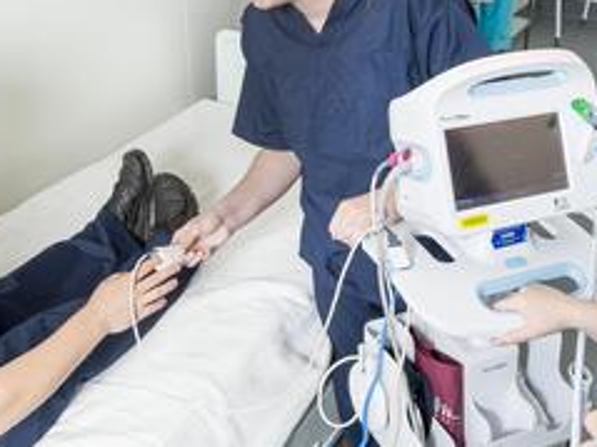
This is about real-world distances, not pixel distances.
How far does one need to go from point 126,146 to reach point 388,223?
62.0 inches

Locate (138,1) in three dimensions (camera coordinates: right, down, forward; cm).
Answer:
(-46, -63, 264)

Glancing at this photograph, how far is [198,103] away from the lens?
2876mm

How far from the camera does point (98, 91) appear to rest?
2.54m

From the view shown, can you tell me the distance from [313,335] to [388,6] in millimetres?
673

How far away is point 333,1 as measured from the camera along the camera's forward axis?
167 cm

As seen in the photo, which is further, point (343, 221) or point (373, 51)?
point (373, 51)

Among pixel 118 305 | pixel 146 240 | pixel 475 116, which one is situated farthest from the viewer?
pixel 146 240

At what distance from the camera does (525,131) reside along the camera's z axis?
1.15 m

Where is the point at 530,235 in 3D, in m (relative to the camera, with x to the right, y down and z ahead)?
(0.32, 0.02, 1.24)

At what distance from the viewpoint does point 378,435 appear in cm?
129

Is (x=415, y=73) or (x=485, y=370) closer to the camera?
(x=485, y=370)

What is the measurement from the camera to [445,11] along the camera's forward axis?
1626 millimetres

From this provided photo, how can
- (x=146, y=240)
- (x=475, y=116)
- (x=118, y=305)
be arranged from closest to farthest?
(x=475, y=116), (x=118, y=305), (x=146, y=240)

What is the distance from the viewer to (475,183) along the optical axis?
113 cm

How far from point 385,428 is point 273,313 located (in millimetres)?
581

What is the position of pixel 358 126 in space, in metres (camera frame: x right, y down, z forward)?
(0.11, -0.17, 1.65)

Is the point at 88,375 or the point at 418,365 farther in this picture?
the point at 88,375

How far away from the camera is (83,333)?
1441mm

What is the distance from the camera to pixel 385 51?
5.32 feet

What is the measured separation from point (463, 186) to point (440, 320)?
0.56ft

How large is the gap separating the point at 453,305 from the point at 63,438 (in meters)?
0.74

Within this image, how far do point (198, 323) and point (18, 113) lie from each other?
85cm
